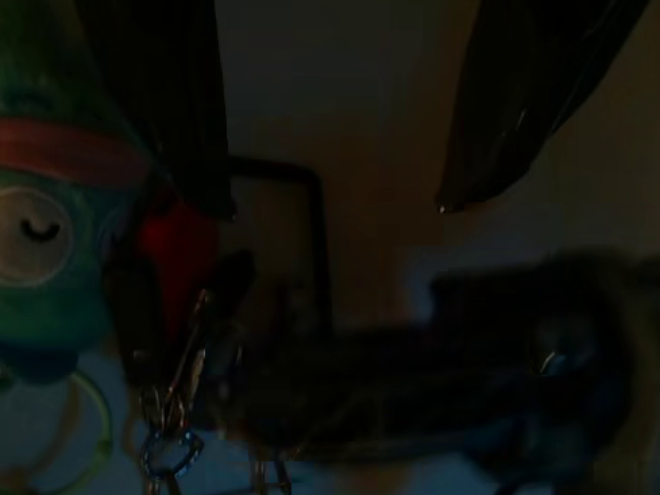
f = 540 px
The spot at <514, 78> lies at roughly 8.1 centimeters from the camera.
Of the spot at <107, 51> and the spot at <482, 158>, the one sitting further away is the spot at <482, 158>.
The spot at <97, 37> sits 6.9 centimeters from the camera.
